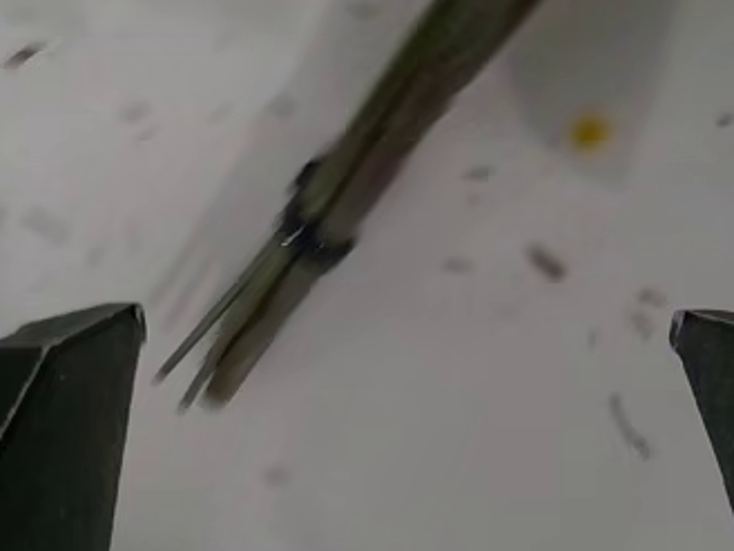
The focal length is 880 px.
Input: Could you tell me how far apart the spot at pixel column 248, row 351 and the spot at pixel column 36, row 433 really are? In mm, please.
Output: about 98 mm
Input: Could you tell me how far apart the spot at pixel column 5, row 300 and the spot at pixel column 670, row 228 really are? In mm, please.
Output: about 128 mm
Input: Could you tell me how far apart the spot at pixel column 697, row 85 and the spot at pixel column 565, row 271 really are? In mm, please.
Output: about 36 mm
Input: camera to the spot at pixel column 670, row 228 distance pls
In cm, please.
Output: about 13.8 cm
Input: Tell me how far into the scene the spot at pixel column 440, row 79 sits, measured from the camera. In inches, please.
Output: about 5.2 in
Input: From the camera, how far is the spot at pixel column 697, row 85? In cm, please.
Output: about 12.4 cm
